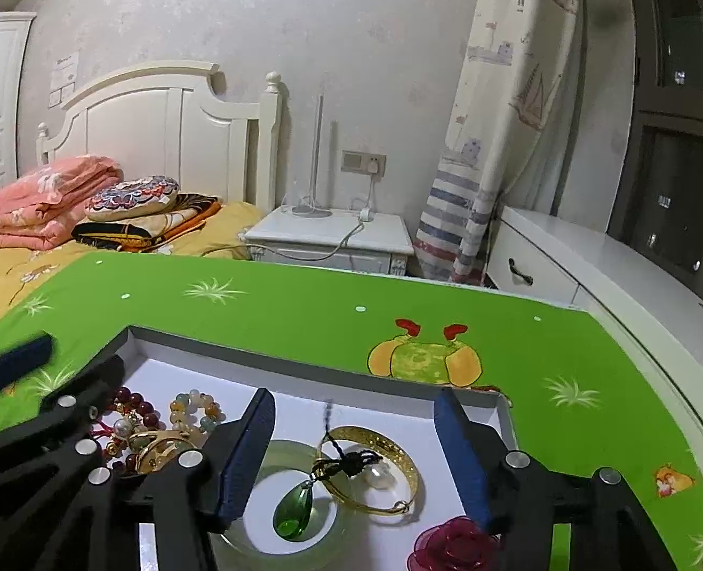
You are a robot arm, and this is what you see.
i need the depth for pixel (447,104)
(Unit: centimetres) Answer: Its depth is about 112.4 cm.
i need the depth for pixel (539,296)
(Unit: centimetres) Answer: Its depth is about 57.2 cm.
i need the depth for pixel (294,67)
(Unit: centimetres) Answer: Its depth is about 109.0 cm.
i need the depth for pixel (96,272)
(Unit: centimetres) Answer: Its depth is about 36.6 cm.
i need the depth for pixel (250,154)
(Unit: centimetres) Answer: Its depth is about 124.1 cm.
